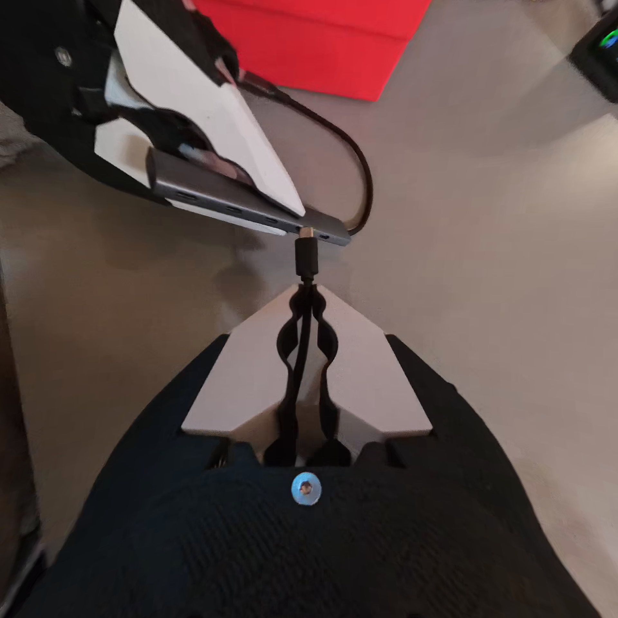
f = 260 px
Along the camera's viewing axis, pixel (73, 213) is 17.9 cm out.
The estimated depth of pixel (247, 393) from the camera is 7.4 cm.
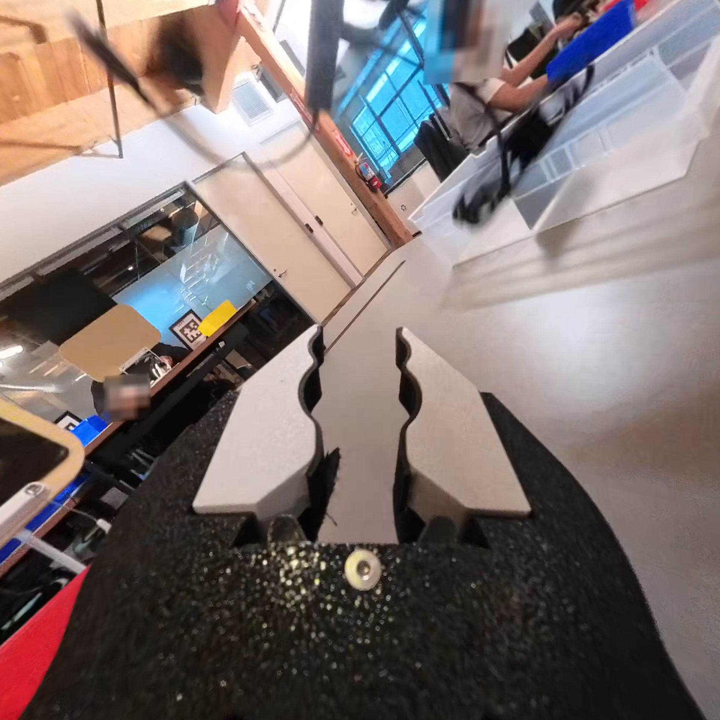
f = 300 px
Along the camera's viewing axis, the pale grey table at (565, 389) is 18.6 cm out.
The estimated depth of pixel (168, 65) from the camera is 352.7 cm.
